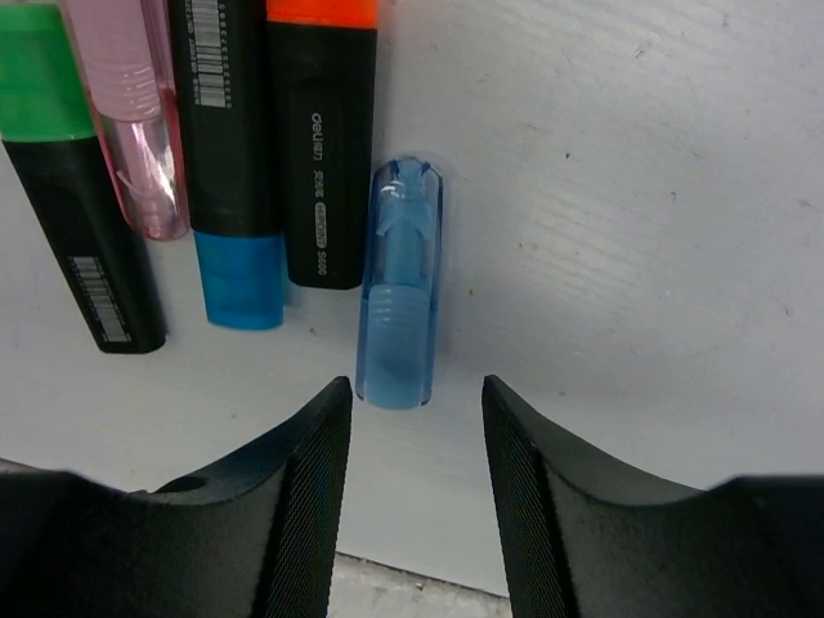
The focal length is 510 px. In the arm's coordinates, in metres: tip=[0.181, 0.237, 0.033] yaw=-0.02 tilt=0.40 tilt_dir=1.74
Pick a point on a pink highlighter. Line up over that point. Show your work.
Pink highlighter: pixel (121, 35)
Where the gripper would land: (421, 349)
Error right in the picture ~ -0.077 m
Error up in the picture ~ 0.088 m
Picture right, in the arm's axes = (cos(yaw), sin(yaw)) = (cos(-0.02), sin(-0.02)) = (1.000, -0.020)
Picture up, in the arm's axes = (-sin(yaw), cos(yaw)) = (0.020, 1.000)
Move = error right * picture right + error up * picture up = -0.077 * (1.000, -0.020) + 0.088 * (0.020, 1.000) = (-0.075, 0.090) m
New position = tip + move = (0.181, 0.237) + (-0.075, 0.090) = (0.106, 0.327) m
Length of the move = sqrt((-0.075)**2 + 0.090**2) = 0.117 m
Lined up before the move (within 0.02 m)? 0.117 >= 0.02, so no
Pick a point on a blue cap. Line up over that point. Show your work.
Blue cap: pixel (241, 277)
Where the gripper would land: (421, 349)
Error right in the picture ~ -0.055 m
Error up in the picture ~ 0.024 m
Picture right, in the arm's axes = (cos(yaw), sin(yaw)) = (cos(-0.02), sin(-0.02)) = (1.000, -0.020)
Picture up, in the arm's axes = (-sin(yaw), cos(yaw)) = (0.020, 1.000)
Move = error right * picture right + error up * picture up = -0.055 * (1.000, -0.020) + 0.024 * (0.020, 1.000) = (-0.055, 0.025) m
New position = tip + move = (0.181, 0.237) + (-0.055, 0.025) = (0.126, 0.262) m
Length of the move = sqrt((-0.055)**2 + 0.025**2) = 0.060 m
Lined up before the move (within 0.02 m)? 0.060 >= 0.02, so no
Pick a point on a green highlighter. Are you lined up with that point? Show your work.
Green highlighter: pixel (46, 128)
Where the gripper would land: (421, 349)
Error right in the picture ~ -0.103 m
Error up in the picture ~ 0.067 m
Picture right, in the arm's axes = (cos(yaw), sin(yaw)) = (cos(-0.02), sin(-0.02)) = (1.000, -0.020)
Picture up, in the arm's axes = (-sin(yaw), cos(yaw)) = (0.020, 1.000)
Move = error right * picture right + error up * picture up = -0.103 * (1.000, -0.020) + 0.067 * (0.020, 1.000) = (-0.102, 0.069) m
New position = tip + move = (0.181, 0.237) + (-0.102, 0.069) = (0.079, 0.306) m
Length of the move = sqrt((-0.102)**2 + 0.069**2) = 0.123 m
Lined up (within 0.02 m)? 0.123 >= 0.02, so no
